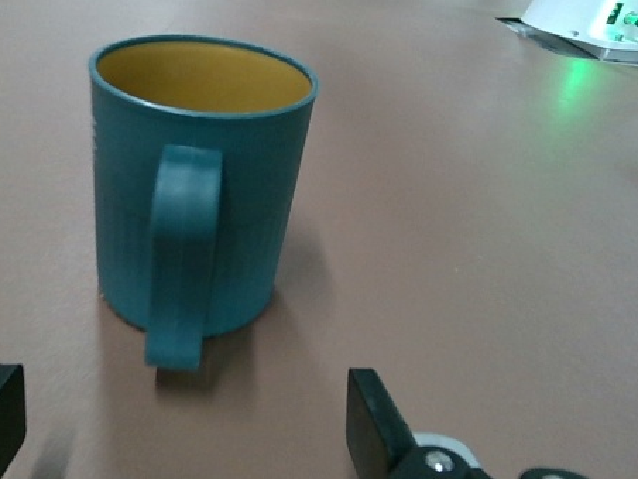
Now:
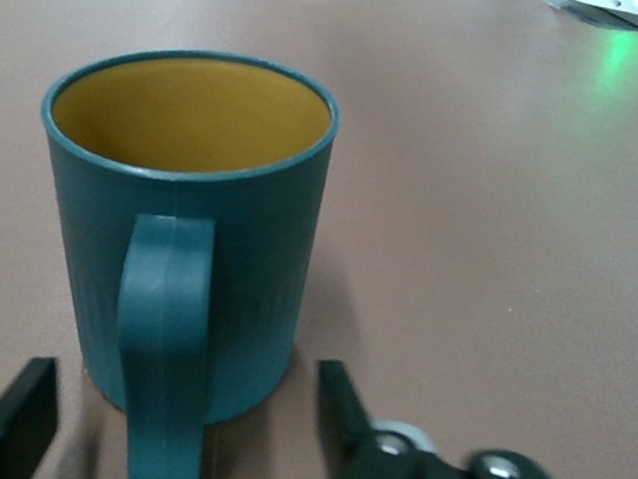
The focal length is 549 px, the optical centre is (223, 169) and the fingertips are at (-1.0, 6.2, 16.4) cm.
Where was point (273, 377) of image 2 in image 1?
[257, 305]
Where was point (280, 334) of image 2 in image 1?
[265, 264]
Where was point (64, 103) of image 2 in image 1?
[104, 65]
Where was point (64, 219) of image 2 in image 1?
[99, 156]
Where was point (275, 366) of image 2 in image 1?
[260, 295]
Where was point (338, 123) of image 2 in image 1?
[317, 89]
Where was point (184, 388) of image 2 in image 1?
[196, 273]
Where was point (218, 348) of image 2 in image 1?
[217, 265]
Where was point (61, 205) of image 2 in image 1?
[98, 144]
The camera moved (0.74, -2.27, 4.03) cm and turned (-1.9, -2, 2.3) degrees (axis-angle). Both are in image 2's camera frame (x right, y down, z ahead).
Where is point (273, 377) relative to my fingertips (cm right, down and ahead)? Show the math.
Match in image 1: (257, 305)
Lens distortion: small
Corrected for the turn = (257, 305) rotated by (1.9, 2, -2.3) degrees = (281, 284)
Disparity in y = 284 − 377 = -93 px
Pixels from centre = 284 − 169 = 115 px
Depth = (focal length × move down − pixels from centre × move ahead) / disparity = (549 × (-2.27) − 115 × 4.03) / (-93) = (-1246.23 − 463.45) / (-93) = -1709.68 / (-93) = 18.4 cm
Right of the camera = (x − centre x) × depth / focal length = (273 − 223) × 18.4 / 549 = 1.7 cm
Down from the camera = (y − centre y) × depth / focal length = (377 − 169) × 18.4 / 549 = 7.0 cm
From the fingertips = (right, down, depth) − fingertips = (1.7, 7.0, 18.4) − (-1.0, 6.2, 16.4) = (2.7, 0.8, 2.0) cm
Would the fingertips close on that exact spot? no
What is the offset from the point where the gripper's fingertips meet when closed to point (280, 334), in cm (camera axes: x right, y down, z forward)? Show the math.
Match in image 1: (265, 264)
Lens distortion: small
Corrected for the turn = (265, 264) rotated by (1.9, 2, -2.3) degrees = (287, 244)
Disparity in y = 244 − 334 = -90 px
Pixels from centre = 244 − 169 = 75 px
Depth = (focal length × move down − pixels from centre × move ahead) / disparity = (549 × (-2.27) − 75 × 4.03) / (-90) = (-1246.23 − 302.25) / (-90) = -1548.48 / (-90) = 17.2 cm
Right of the camera = (x − centre x) × depth / focal length = (280 − 223) × 17.2 / 549 = 1.8 cm
Down from the camera = (y − centre y) × depth / focal length = (334 − 169) × 17.2 / 549 = 5.2 cm
From the fingertips = (right, down, depth) − fingertips = (1.8, 5.2, 17.2) − (-1.0, 6.2, 16.4) = (2.8, -1.0, 0.8) cm
Would the fingertips close on that exact spot? maybe
